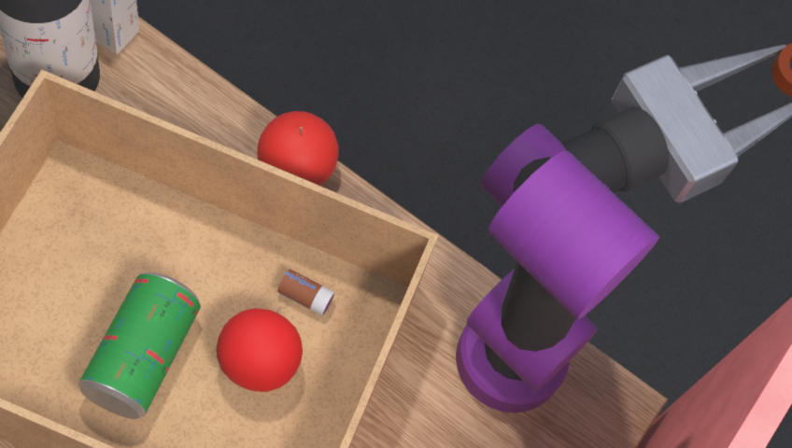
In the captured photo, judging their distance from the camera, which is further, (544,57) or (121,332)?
(544,57)

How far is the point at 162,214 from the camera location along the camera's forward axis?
122.0 centimetres

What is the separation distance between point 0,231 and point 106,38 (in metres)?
0.236

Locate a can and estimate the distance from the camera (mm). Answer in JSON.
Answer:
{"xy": [140, 345], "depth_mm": 1090}

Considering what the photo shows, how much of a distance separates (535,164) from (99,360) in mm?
423

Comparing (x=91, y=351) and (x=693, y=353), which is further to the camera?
(x=693, y=353)

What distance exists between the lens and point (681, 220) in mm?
2347

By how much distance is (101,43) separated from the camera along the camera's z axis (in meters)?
1.295

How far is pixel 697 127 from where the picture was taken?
1.148 meters

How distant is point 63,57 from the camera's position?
3.864 ft

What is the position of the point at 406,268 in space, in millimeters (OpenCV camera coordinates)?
(10, 43, 1187)

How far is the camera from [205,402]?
1.142 meters

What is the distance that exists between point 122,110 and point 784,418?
58.99 inches

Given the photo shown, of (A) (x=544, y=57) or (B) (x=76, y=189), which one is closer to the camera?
(B) (x=76, y=189)

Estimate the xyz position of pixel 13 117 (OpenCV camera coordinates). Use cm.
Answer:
(-34.8, -9.7, 111.3)

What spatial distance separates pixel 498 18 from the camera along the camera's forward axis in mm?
2497

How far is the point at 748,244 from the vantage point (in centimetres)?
234.5

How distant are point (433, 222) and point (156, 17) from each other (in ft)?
2.229
